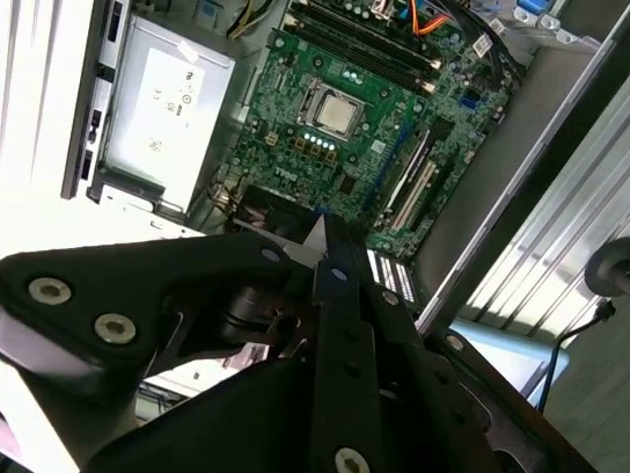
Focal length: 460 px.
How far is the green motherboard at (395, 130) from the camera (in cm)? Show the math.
Real size ≈ 24.3 cm
Endpoints: (260, 74), (469, 161)
Size in pixels = √((469 − 260)² + (161 − 74)²) = 226 px
Distance = focal length × real size / size in pixels = 460 × 24.3 / 226 = 49.5 cm
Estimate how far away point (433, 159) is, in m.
0.50
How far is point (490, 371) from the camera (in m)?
0.12
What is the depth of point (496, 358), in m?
0.62
